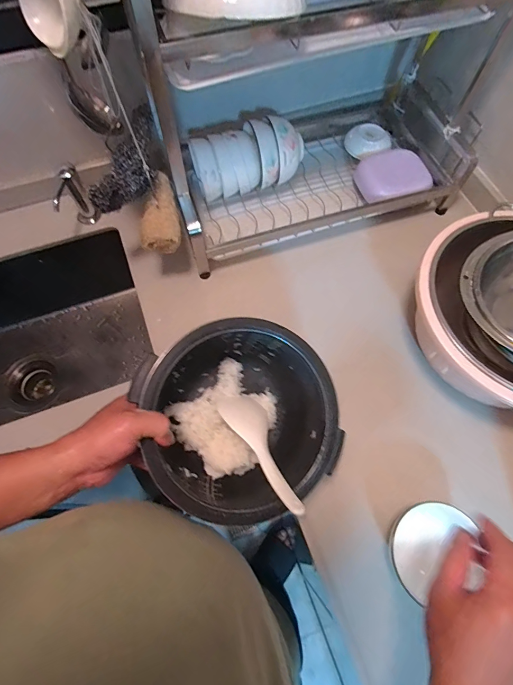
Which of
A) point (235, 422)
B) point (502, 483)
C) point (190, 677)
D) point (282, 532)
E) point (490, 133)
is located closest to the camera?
point (190, 677)

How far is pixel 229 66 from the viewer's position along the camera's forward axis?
47.9 cm

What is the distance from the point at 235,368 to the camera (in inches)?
21.20

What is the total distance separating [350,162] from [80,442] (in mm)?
759

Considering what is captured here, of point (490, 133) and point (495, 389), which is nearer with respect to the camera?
point (495, 389)

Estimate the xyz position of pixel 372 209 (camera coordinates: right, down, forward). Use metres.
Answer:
(0.222, -0.256, 0.697)

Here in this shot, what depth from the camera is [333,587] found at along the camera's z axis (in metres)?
0.51

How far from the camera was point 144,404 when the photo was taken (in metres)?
0.40

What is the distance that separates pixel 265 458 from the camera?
17.87 inches

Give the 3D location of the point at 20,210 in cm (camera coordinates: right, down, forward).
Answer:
(-50.8, -28.3, 78.1)

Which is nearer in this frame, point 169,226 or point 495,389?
point 495,389

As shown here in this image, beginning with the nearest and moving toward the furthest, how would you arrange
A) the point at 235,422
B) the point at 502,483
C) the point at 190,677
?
1. the point at 190,677
2. the point at 235,422
3. the point at 502,483

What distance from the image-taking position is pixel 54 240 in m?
0.76

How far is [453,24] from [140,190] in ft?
1.72

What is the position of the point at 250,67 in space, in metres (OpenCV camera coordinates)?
(-0.008, -0.376, 0.496)

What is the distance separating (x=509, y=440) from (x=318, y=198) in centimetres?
58.1

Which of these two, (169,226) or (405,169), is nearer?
(169,226)

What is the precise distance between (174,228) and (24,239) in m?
0.40

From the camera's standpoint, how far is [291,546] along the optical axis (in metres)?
1.23

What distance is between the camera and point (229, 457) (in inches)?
19.19

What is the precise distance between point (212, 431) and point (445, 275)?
0.44 metres

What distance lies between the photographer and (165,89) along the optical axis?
487 mm

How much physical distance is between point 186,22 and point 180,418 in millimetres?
497
